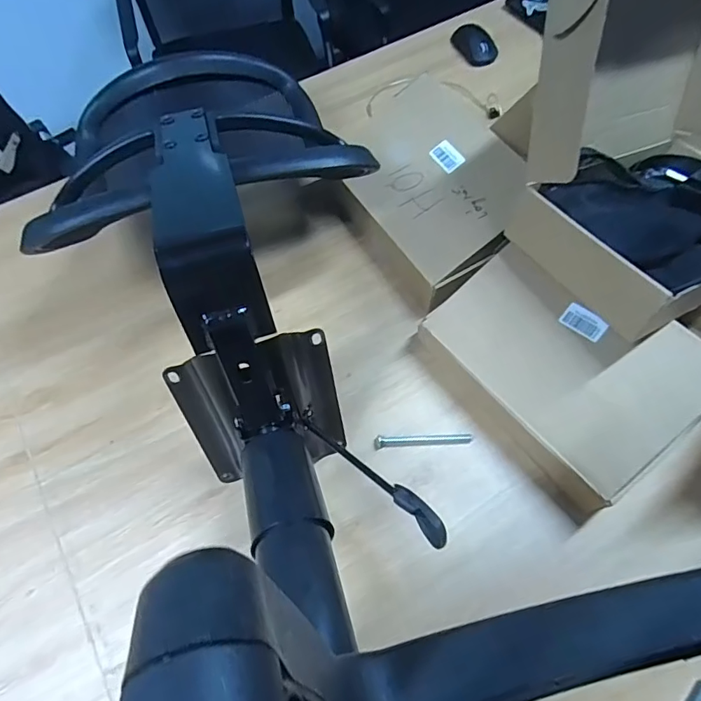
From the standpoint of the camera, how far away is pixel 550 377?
1.895 feet

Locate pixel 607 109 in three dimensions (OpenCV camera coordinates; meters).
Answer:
(0.376, -0.353, 0.708)

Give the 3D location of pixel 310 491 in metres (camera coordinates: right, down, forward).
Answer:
(-0.038, 0.135, 0.463)

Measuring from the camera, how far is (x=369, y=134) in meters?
0.745

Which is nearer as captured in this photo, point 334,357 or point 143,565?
point 143,565

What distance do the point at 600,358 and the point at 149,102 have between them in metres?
0.759

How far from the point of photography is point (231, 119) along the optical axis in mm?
561

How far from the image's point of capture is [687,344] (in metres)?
0.538

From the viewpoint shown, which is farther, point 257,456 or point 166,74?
point 166,74

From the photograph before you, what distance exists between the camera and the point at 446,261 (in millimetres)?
658

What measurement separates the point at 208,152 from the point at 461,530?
0.506m

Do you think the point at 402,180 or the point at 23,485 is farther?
the point at 402,180

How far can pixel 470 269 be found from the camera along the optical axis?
647 millimetres

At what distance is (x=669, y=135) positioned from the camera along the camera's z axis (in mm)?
670

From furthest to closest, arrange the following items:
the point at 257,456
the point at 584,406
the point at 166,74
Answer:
the point at 166,74 → the point at 584,406 → the point at 257,456

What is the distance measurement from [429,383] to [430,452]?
9.5cm

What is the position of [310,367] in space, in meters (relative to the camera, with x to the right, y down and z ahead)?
(-0.042, 0.018, 0.505)

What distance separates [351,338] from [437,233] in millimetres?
191

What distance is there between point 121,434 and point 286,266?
34.2cm

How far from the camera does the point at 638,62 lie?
65.8 cm

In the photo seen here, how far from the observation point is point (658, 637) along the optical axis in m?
0.277

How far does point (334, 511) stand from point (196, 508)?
6.76 inches

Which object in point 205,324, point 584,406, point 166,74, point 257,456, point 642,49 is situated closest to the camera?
point 205,324
